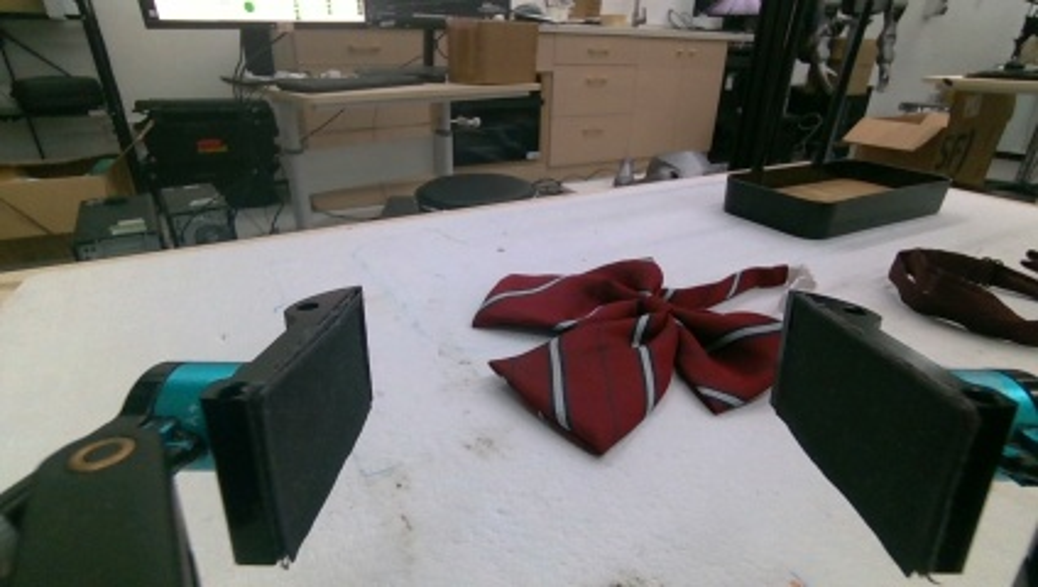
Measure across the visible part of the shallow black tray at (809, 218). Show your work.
Physical span ≈ 20.2 cm
Edges: (725, 210), (949, 187)
Apparent span = √((949 - 725)² + (210 - 187)²) = 225 px
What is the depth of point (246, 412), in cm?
6.3
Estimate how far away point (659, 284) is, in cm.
28.6
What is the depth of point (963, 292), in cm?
27.4
